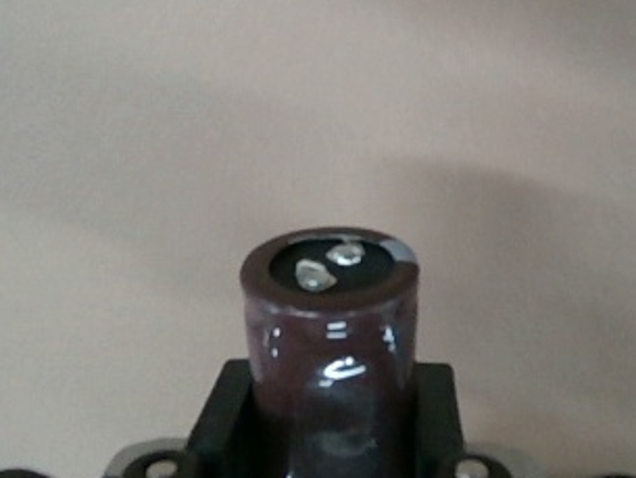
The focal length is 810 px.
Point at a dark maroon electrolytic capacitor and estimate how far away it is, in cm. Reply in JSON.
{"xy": [328, 414], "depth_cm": 12.8}
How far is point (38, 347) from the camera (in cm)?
23.5
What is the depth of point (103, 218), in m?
0.219
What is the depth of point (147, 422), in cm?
23.7
